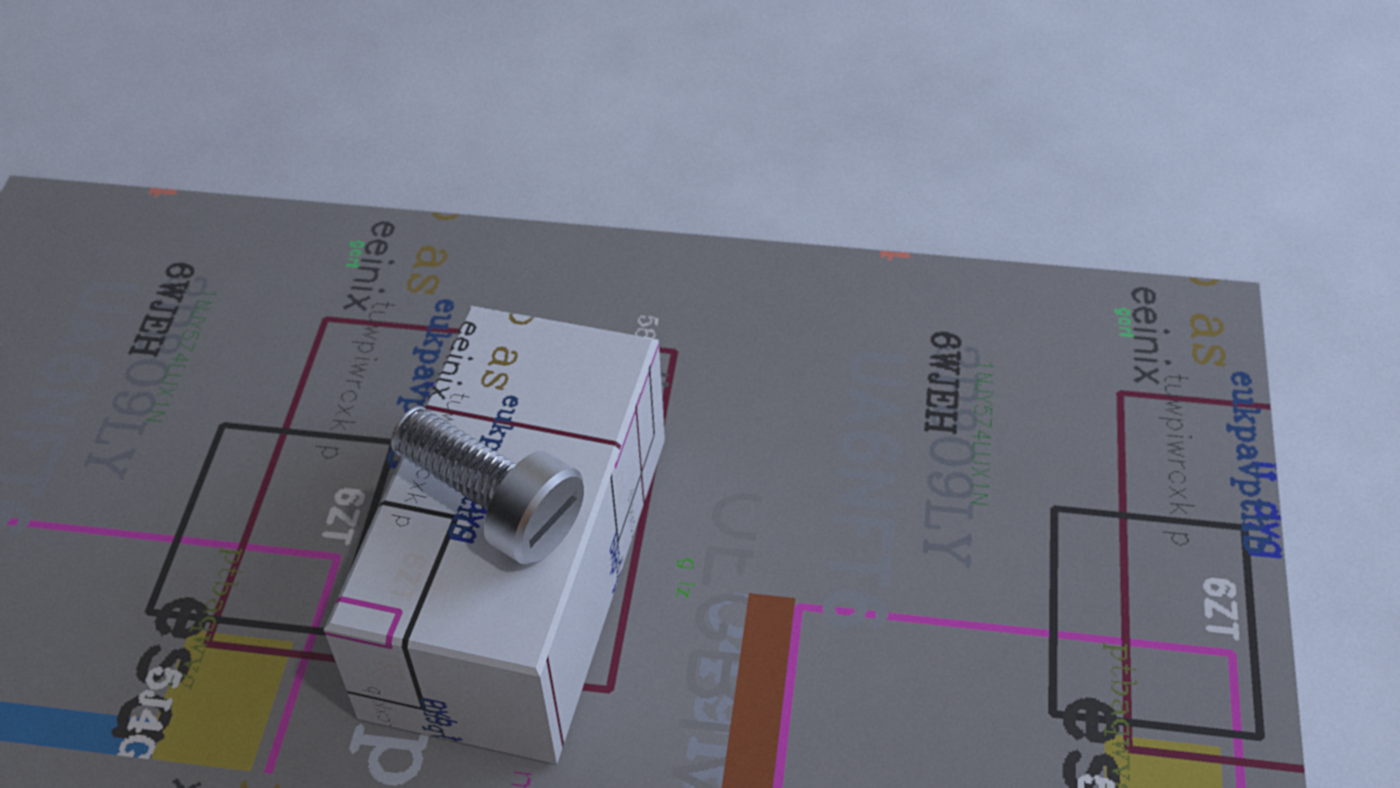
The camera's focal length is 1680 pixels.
<question>How far back from the lens is the box at pixel (466, 601)? Answer in a sentence.</question>
<answer>It's roughly 23.4 cm from the lens.</answer>
<question>Ranking the surface at (1210, 496) and the bolt at pixel (507, 490) by distance from the camera, which comes out farther? Answer in a sentence.</question>
<answer>The surface at (1210, 496) is the farther one.</answer>
<question>The surface at (821, 542) is how far from the camera? Tell me briefly.</question>
<answer>Somewhere near 27.3 cm.</answer>
